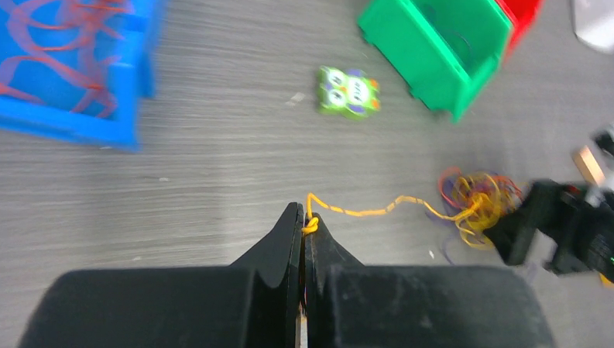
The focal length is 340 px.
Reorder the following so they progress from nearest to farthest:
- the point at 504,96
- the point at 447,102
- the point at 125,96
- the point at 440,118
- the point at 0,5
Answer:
1. the point at 125,96
2. the point at 0,5
3. the point at 447,102
4. the point at 440,118
5. the point at 504,96

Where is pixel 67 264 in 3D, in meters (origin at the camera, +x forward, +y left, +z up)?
(0.273, 0.196, -0.074)

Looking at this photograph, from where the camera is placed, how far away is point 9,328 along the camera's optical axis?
254 millimetres

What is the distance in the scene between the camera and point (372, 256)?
1.204ft

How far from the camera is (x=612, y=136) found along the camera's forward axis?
0.294 metres

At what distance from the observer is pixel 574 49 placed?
0.566 meters

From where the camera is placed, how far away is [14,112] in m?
0.233

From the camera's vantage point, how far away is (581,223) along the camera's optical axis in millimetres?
310

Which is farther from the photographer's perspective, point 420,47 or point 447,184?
point 447,184

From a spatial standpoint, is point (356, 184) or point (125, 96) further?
point (356, 184)

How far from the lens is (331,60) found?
394 millimetres

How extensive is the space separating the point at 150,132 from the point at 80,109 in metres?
0.059

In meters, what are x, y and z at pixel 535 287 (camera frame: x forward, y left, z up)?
(0.441, -0.307, -0.153)

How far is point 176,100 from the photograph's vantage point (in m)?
0.325

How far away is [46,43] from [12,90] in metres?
0.050

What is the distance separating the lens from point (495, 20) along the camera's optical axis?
40.6 centimetres

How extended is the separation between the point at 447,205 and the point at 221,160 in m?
0.277

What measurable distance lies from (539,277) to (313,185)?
0.347 metres

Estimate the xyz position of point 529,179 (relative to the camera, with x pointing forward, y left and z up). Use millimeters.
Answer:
(473, -319, -8)

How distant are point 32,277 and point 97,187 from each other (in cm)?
8.3

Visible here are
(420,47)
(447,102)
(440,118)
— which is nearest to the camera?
(420,47)

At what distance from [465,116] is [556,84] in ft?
0.702
